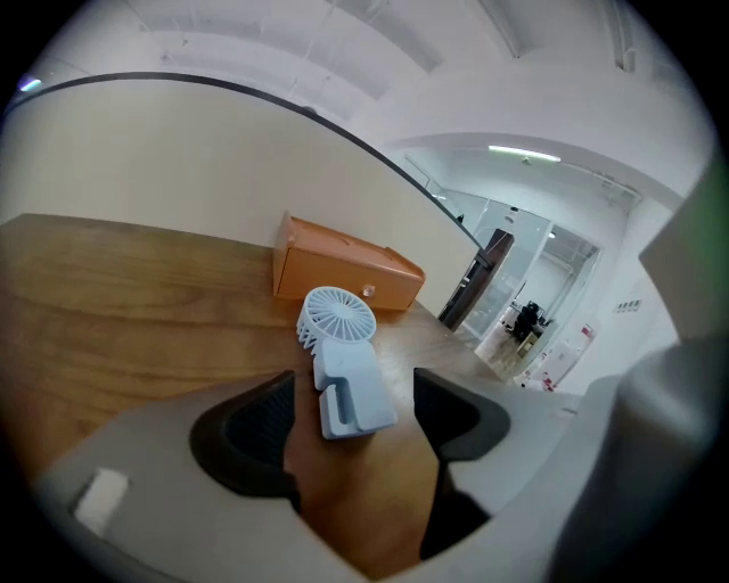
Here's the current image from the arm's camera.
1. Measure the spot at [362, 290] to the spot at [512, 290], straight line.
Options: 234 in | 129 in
129 in
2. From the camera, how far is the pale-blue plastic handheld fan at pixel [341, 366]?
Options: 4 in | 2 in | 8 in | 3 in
4 in
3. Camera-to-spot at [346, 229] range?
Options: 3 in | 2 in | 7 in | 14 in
14 in
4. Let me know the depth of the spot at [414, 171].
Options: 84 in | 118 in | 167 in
118 in
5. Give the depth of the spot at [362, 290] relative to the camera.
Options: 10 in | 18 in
10 in
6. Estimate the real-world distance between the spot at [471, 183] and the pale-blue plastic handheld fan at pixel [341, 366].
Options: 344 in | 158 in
158 in
